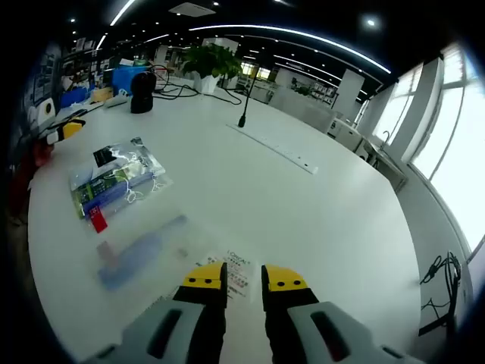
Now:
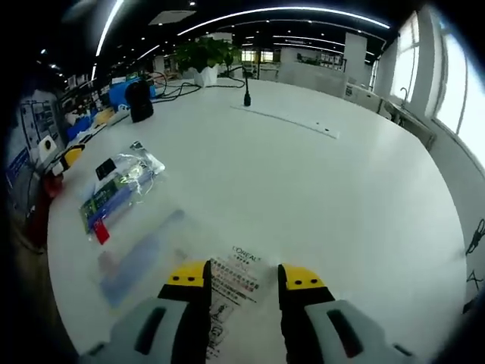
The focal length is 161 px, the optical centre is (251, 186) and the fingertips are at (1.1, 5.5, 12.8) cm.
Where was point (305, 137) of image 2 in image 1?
[287, 168]
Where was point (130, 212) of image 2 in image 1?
[130, 207]
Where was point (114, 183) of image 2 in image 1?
[114, 175]
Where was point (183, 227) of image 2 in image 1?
[185, 231]
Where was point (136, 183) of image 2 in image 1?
[136, 181]
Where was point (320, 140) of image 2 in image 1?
[300, 173]
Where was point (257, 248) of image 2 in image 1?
[248, 254]
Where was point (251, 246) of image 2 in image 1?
[243, 252]
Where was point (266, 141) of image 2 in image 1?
[254, 166]
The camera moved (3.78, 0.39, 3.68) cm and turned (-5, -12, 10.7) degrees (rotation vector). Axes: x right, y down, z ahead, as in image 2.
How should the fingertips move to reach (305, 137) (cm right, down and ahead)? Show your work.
Same point in image 1: (287, 168)
Lens distortion: too large to triangulate
Depth by eye ≈ 28.5 cm
Right of the camera ≈ 10.4 cm
Down from the camera ≈ -9.5 cm
From the fingertips = (right, down, depth) − fingertips = (10.4, -9.5, 28.5) − (1.1, 5.5, 12.8) = (9.3, -15.0, 15.7) cm
Between the fingers? no
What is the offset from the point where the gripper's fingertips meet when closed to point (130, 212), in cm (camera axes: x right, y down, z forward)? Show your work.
Same point in image 1: (130, 207)
Lens distortion: too large to triangulate
Depth by eye ≈ 15.4 cm
Right of the camera ≈ -14.8 cm
Down from the camera ≈ 3.2 cm
From the fingertips = (right, down, depth) − fingertips = (-14.8, 3.2, 15.4) − (1.1, 5.5, 12.8) = (-15.9, -2.3, 2.6) cm
Between the fingers? no
